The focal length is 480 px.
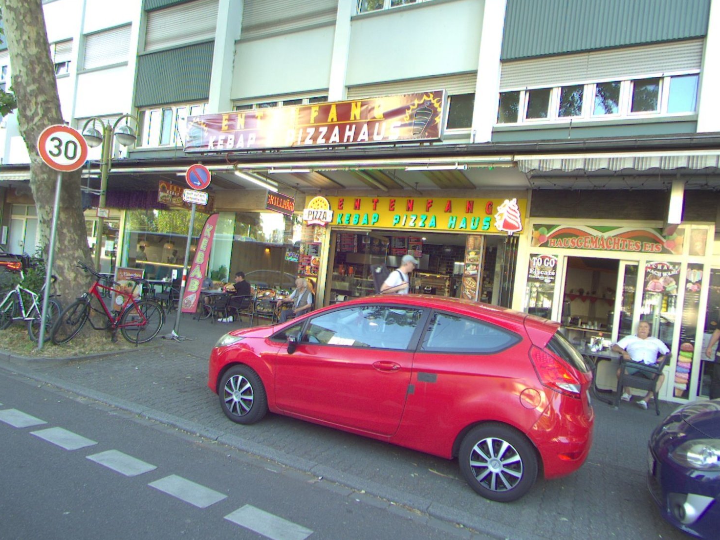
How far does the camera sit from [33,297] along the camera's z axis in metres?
6.88

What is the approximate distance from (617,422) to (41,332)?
8.16 m

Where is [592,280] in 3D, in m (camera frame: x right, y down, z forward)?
(6.30, 0.28, 13.46)

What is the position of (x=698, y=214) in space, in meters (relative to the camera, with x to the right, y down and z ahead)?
(5.46, -0.85, 8.12)

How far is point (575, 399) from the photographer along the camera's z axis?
146 inches

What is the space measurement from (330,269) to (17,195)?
11671 millimetres

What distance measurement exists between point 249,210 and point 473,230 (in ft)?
19.1

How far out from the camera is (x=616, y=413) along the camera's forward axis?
22.7 ft

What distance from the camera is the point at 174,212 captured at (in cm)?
1407

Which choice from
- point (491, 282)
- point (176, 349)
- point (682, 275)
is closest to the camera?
point (176, 349)

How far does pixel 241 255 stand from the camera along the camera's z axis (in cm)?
1341

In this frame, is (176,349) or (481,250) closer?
(176,349)

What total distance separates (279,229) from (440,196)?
167 inches

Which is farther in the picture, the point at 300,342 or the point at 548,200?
the point at 548,200

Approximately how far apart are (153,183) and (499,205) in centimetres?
922

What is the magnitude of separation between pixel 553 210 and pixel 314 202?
204 inches

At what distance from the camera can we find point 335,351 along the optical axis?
436 centimetres

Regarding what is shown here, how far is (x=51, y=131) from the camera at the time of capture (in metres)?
6.22

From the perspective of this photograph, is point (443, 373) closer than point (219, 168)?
Yes

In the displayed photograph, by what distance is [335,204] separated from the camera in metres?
11.2

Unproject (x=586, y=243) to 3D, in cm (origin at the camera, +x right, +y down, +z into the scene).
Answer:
(402, -45, 884)

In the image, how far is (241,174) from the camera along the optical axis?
10.3m

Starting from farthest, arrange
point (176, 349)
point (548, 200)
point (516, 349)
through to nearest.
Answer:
point (548, 200)
point (176, 349)
point (516, 349)
